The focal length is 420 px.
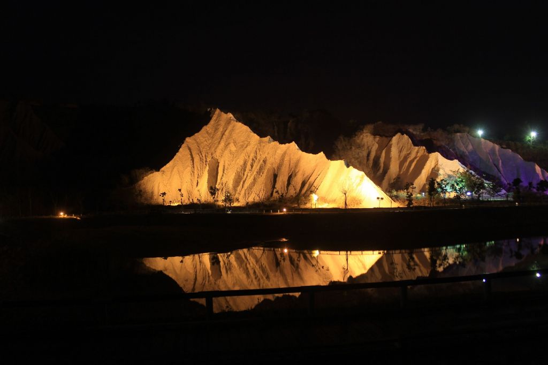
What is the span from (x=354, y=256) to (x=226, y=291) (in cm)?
2058

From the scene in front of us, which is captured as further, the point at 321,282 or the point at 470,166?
the point at 470,166

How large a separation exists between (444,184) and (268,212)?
31.1 m

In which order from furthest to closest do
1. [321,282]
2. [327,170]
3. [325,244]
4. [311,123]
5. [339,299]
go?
[311,123], [327,170], [325,244], [321,282], [339,299]

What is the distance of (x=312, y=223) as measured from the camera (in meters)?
38.6

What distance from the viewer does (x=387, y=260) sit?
24906 mm

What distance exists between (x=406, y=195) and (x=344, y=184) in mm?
11057

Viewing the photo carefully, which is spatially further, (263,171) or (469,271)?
(263,171)

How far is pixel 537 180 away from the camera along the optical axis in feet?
249

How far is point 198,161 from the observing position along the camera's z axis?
5831cm

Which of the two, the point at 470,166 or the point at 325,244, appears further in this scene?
the point at 470,166

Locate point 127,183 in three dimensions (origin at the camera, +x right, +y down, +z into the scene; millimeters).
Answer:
(-19839, 181, 57438)

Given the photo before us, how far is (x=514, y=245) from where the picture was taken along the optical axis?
1261 inches

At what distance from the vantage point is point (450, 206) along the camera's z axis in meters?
51.2

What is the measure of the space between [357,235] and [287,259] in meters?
12.9

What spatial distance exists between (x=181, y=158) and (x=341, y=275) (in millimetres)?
41693

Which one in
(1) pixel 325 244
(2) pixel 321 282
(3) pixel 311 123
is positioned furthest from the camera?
(3) pixel 311 123

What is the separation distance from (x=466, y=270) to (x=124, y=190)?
45.8 m

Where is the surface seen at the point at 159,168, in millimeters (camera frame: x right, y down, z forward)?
(-15621, -1939, 57938)

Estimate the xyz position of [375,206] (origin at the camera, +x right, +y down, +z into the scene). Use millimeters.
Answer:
(12213, 2932, 51031)

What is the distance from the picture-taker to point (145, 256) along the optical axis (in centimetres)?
2903

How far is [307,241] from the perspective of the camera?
33.9 metres

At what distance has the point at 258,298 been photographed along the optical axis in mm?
13859
